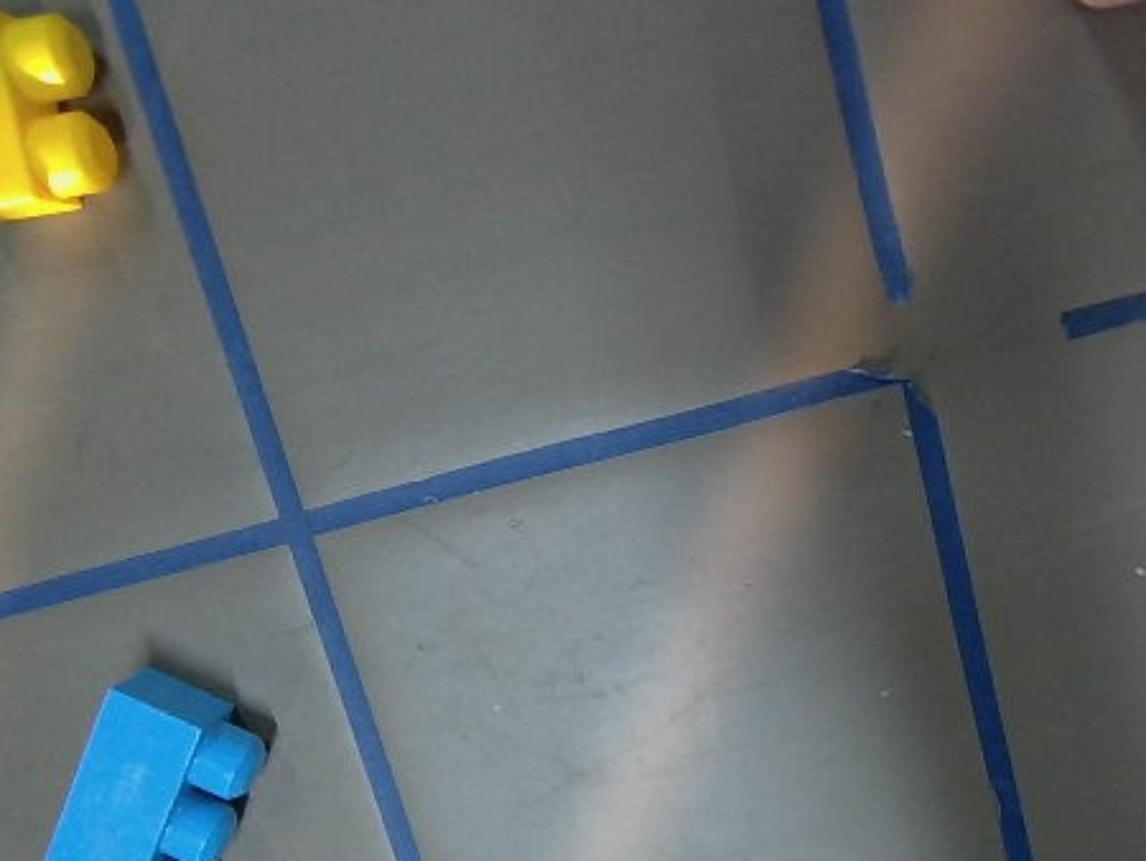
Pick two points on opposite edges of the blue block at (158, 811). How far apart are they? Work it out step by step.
Real size: about 5.8 cm
Edge pixels: (76, 777), (227, 841)
Size in pixels = sqrt((227 - 76)^2 + (841 - 777)^2) = 164 px
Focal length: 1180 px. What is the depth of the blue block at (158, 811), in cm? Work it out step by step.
Depth = focal length * real size / size in pixels = 1180 * 5.8 / 164 = 41.7 cm
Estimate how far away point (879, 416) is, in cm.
42.6
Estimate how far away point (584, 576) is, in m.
0.442
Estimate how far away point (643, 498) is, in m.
0.434
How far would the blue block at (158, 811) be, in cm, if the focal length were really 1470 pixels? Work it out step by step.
Depth = focal length * real size / size in pixels = 1470 * 5.8 / 164 = 52.0 cm
